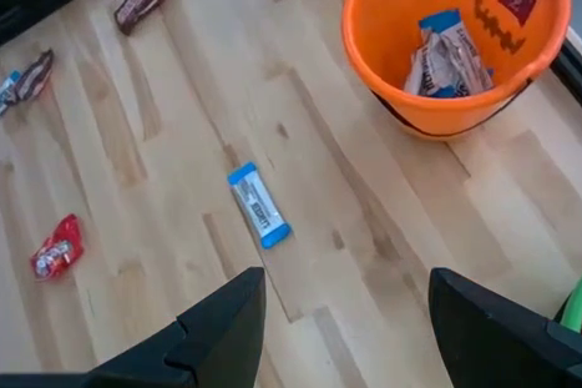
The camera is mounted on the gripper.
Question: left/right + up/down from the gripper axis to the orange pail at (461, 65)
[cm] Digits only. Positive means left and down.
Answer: [-12.5, -5.9]

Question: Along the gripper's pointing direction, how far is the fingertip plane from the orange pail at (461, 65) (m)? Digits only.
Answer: 0.322

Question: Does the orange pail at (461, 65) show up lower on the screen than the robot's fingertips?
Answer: no

